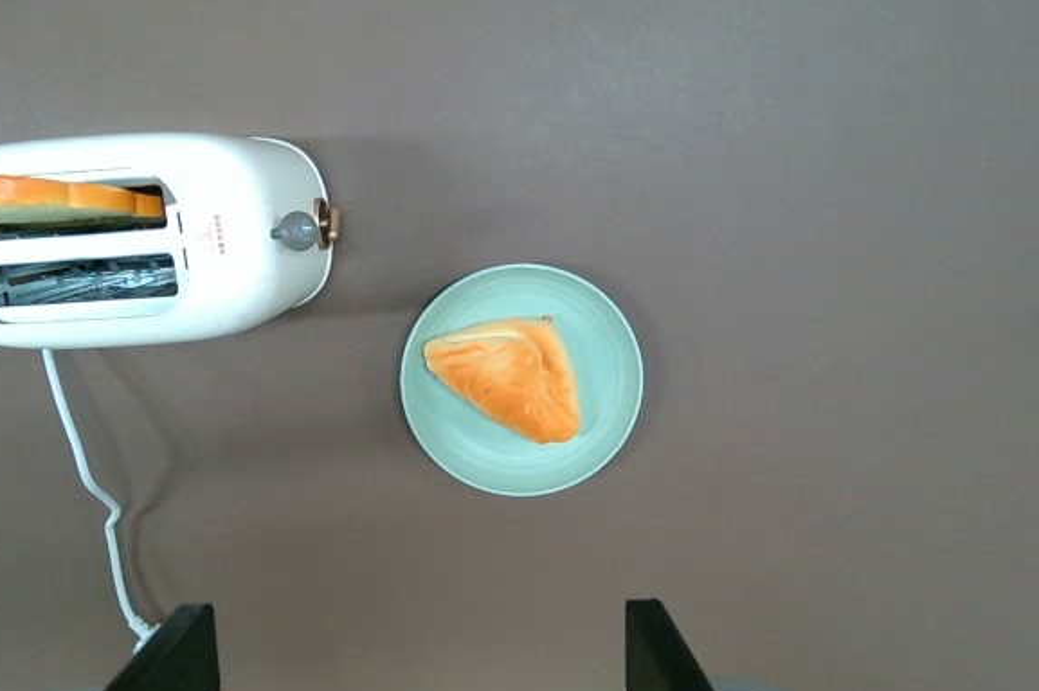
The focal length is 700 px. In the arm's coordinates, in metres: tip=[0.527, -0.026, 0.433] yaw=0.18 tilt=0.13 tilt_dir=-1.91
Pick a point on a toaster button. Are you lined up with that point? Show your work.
Toaster button: at (298, 231)
Spot straight below the gripper: (494, 297)
Error right in the picture: about -0.112 m
Error up in the picture: about 0.064 m
Picture right, in the arm's axes = (cos(yaw), sin(yaw)) = (cos(0.18), sin(0.18)) = (0.984, 0.179)
Picture up, in the arm's axes = (-sin(yaw), cos(yaw)) = (-0.179, 0.984)
Move = error right * picture right + error up * picture up = -0.112 * (0.984, 0.179) + 0.064 * (-0.179, 0.984) = (-0.122, 0.043) m
Target = tip + move = (0.527, -0.026) + (-0.122, 0.043) = (0.405, 0.017) m
Length of the move = sqrt((-0.122)^2 + 0.043^2) = 0.129 m
Lined up (within 0.02 m)? 0.129 >= 0.02, so no
